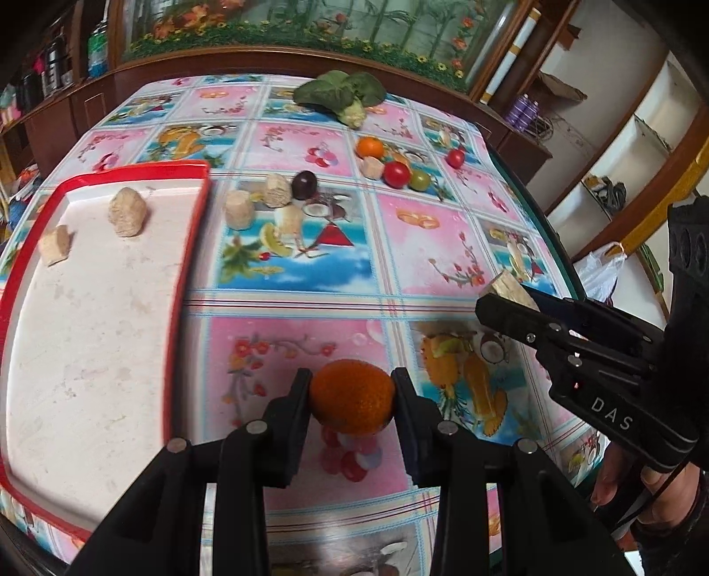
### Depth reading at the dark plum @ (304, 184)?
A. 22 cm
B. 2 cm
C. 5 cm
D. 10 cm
A. 22 cm

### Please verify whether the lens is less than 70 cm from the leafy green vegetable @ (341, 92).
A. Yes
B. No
A. Yes

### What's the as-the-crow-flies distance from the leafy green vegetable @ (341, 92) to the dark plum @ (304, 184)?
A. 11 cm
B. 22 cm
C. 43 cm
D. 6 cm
B. 22 cm

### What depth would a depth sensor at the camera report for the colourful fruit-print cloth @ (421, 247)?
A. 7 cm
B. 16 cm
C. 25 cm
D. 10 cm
C. 25 cm

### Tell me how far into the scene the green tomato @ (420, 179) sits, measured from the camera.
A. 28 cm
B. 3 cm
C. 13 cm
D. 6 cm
A. 28 cm

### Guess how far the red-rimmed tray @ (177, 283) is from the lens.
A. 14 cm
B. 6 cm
A. 14 cm

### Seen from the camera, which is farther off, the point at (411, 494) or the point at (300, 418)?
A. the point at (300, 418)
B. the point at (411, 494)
B. the point at (411, 494)

